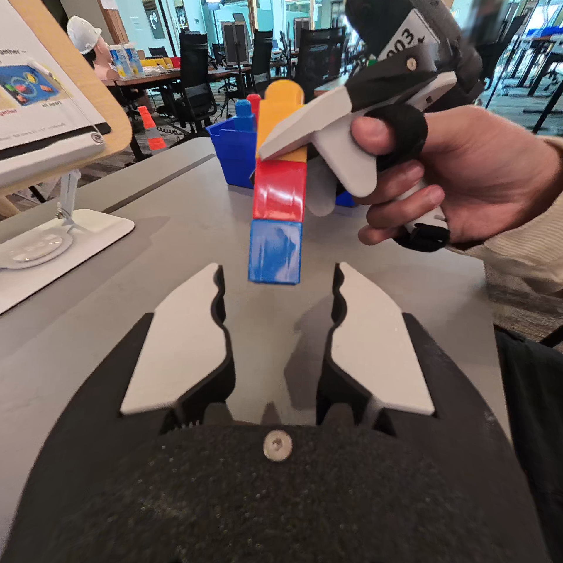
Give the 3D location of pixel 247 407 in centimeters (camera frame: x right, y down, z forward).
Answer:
(-2.7, 9.9, 18.6)

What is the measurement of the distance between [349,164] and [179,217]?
1.140 ft

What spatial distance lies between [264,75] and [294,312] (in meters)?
3.86

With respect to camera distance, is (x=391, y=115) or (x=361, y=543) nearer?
(x=361, y=543)

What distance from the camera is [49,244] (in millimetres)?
346

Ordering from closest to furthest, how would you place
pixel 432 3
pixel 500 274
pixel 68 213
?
pixel 432 3
pixel 68 213
pixel 500 274

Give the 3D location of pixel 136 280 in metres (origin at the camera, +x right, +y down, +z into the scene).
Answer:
(-0.184, -0.002, 0.299)

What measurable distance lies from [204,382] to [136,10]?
7.62 meters

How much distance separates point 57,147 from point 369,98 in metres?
0.32

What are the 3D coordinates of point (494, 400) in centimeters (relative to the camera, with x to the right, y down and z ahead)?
(16.2, 9.1, 18.0)

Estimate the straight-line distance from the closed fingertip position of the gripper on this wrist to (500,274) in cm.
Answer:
162.0

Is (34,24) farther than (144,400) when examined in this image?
Yes

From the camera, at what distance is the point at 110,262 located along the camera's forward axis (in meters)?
0.33

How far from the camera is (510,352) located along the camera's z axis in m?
0.34

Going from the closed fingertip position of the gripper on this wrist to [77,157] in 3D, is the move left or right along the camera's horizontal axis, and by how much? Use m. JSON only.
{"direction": "left", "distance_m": 0.238}

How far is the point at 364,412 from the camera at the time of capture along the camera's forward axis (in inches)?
2.57

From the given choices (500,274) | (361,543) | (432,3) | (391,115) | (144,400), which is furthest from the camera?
(500,274)

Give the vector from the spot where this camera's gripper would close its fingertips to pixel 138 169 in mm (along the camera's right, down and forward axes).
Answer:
(-355, -270, 444)

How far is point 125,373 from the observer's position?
6.8 cm

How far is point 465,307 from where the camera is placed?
0.24 meters

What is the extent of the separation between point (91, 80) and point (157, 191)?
194 mm

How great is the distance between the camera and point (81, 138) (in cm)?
27.3

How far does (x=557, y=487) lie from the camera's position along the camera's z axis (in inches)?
9.52

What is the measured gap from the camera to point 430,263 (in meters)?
0.29

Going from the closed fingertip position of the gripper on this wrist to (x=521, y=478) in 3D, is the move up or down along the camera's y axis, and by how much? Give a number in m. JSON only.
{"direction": "down", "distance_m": 0.049}

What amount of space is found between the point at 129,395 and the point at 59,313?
0.29 meters

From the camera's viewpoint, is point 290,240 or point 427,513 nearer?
point 427,513
